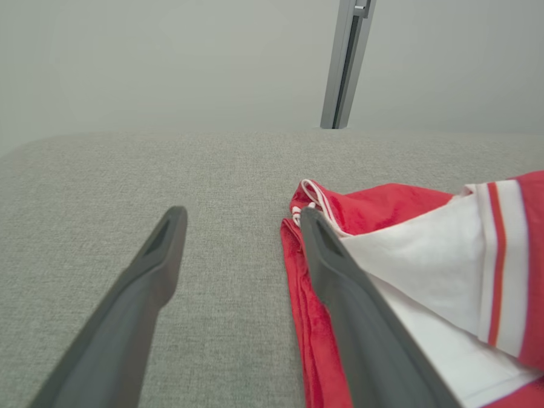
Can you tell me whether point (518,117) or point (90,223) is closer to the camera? Point (90,223).
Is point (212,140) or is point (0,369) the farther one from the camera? Point (212,140).
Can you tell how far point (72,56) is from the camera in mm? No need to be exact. 583 mm.
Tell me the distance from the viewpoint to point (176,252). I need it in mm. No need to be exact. 86 mm.
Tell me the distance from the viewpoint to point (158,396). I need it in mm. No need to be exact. 143 mm.
